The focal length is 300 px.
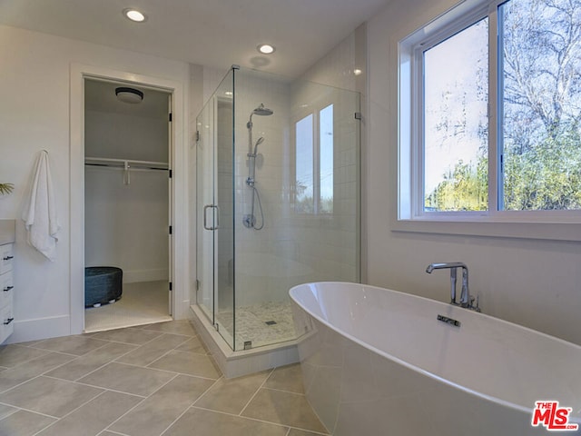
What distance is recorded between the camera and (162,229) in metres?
5.16

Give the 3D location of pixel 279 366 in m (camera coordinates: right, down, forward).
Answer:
(-0.08, 1.10, 2.22)

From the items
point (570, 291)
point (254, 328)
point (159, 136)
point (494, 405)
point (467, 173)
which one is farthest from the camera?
point (159, 136)

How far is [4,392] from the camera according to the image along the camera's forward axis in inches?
73.4

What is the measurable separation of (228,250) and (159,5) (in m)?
1.99

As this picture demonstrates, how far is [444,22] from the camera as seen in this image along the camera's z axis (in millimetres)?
2008

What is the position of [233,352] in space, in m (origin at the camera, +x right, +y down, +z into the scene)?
(-0.40, 0.95, 2.12)

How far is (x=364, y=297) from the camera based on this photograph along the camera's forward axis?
2.11 meters

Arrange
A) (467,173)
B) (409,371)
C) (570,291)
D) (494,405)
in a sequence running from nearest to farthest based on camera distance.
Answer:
(494,405) → (409,371) → (570,291) → (467,173)

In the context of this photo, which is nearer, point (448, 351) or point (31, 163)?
point (448, 351)

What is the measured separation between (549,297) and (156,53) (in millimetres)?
3702

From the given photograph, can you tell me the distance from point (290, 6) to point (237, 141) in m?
1.11

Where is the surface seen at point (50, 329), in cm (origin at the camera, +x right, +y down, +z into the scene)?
(-219, 101, 273)

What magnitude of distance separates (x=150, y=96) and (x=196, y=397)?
3.73m

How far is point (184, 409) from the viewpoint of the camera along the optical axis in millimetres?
1731

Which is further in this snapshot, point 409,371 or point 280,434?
point 280,434

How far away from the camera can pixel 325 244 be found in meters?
2.90

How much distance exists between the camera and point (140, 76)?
3.06m

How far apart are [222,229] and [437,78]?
2052 mm

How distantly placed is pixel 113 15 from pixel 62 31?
624 millimetres

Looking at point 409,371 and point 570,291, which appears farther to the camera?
point 570,291

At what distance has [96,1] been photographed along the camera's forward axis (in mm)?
2273

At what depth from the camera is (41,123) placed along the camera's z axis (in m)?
2.69
